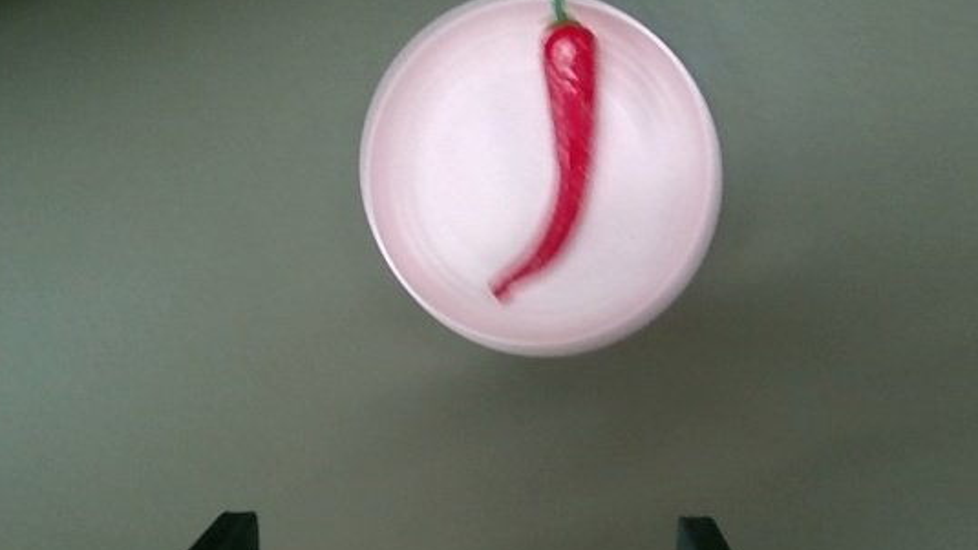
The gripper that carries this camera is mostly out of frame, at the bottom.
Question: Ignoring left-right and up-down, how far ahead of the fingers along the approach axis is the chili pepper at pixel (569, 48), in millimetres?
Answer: 231 mm.

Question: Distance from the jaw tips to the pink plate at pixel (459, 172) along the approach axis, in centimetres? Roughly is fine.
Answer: 25 cm.

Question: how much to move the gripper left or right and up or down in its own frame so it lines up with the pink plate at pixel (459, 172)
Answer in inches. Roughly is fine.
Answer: Left by 1 in; up by 4 in.

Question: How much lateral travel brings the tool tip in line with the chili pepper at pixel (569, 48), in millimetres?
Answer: Right by 39 mm.

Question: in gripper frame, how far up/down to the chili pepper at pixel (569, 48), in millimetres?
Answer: Up by 157 mm.

